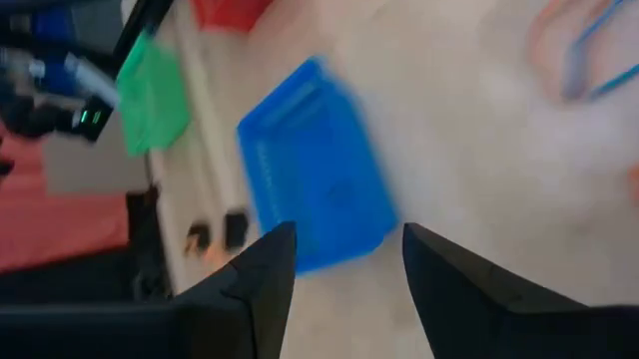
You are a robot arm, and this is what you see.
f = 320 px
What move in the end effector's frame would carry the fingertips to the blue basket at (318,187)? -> 14 mm left, then 61 mm down, then 198 mm forward
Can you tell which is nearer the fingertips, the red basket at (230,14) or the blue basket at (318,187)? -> the blue basket
